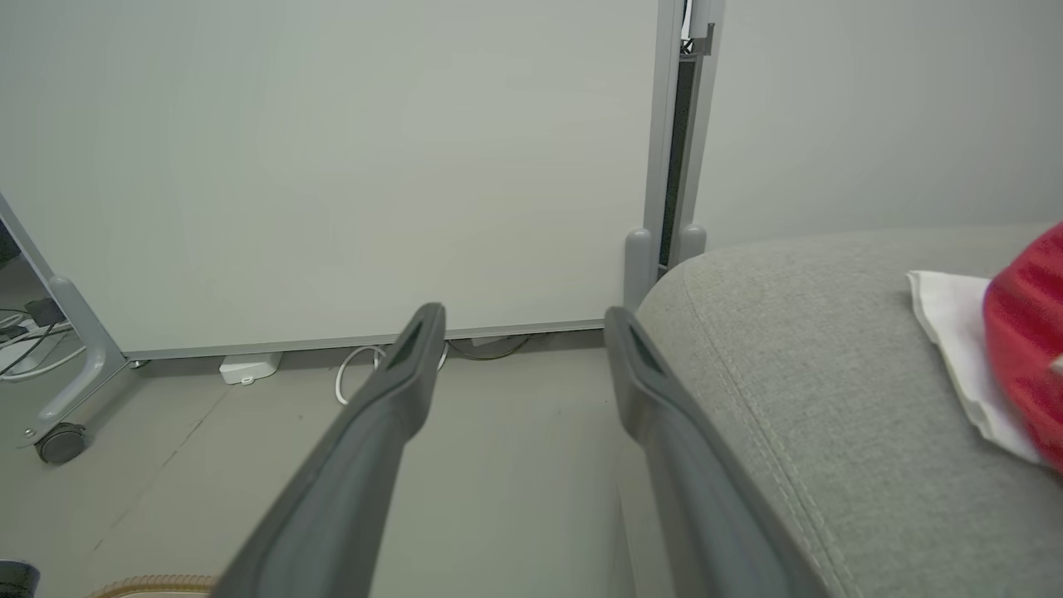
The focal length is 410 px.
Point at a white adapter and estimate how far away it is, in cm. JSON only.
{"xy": [244, 367], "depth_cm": 74.8}
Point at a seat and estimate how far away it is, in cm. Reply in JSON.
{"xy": [789, 365], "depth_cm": 20.8}
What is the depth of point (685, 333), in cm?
27.4
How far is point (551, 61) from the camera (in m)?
0.49
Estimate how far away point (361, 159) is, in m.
0.55
